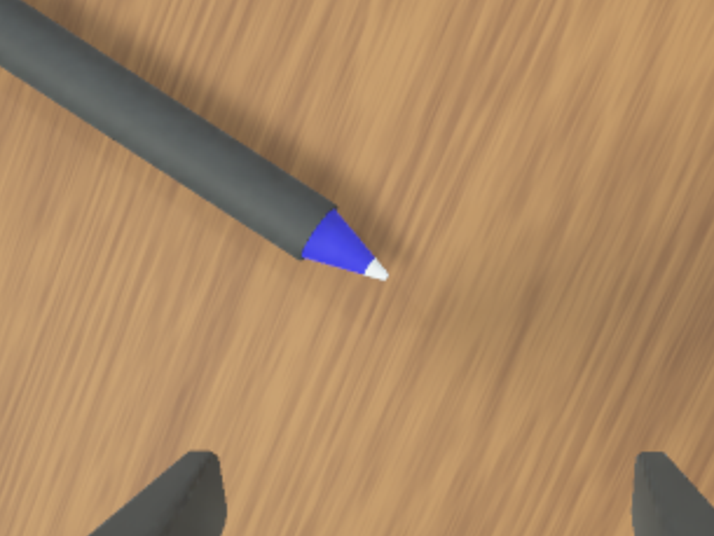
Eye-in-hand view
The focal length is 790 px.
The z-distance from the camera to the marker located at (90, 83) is 15.4cm.
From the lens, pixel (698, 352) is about 14.9cm away.
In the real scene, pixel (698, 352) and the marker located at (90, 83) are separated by 12.7cm, point to point.
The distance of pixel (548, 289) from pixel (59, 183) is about 10.3cm.
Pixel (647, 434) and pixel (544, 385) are 2.3cm apart.
